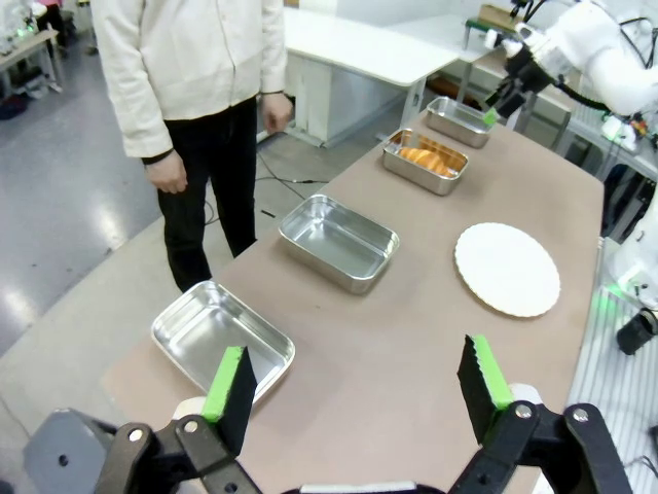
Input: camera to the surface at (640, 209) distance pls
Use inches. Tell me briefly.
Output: Roughly 57.8 in.
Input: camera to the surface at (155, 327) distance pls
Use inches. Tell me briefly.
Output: Roughly 18.6 in.
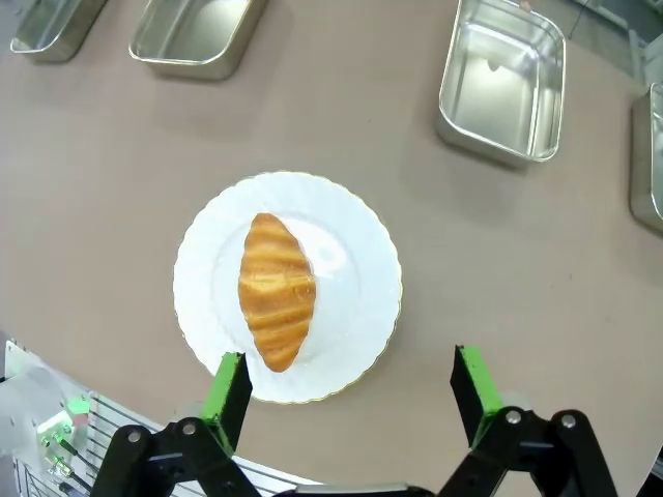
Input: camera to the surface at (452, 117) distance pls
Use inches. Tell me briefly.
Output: Roughly 14.2 in.
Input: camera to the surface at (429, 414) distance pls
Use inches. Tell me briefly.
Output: Roughly 14.0 in.
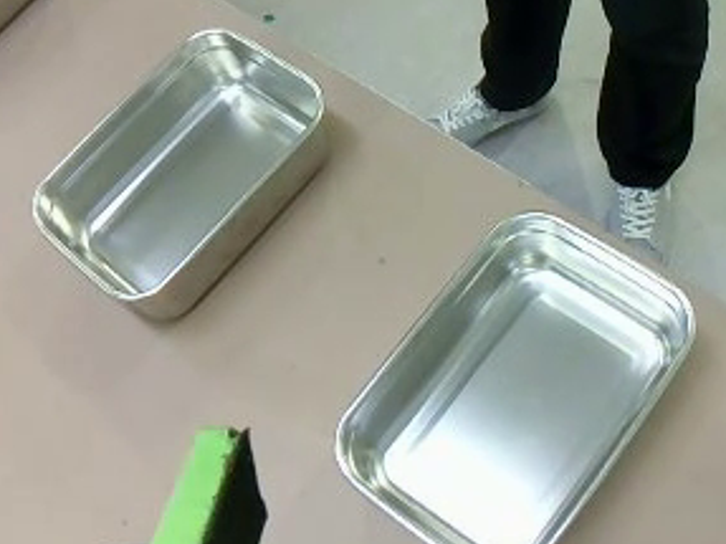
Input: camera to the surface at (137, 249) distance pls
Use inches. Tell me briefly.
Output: Roughly 24.1 in.
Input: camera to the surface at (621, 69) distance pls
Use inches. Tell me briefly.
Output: Roughly 49.0 in.
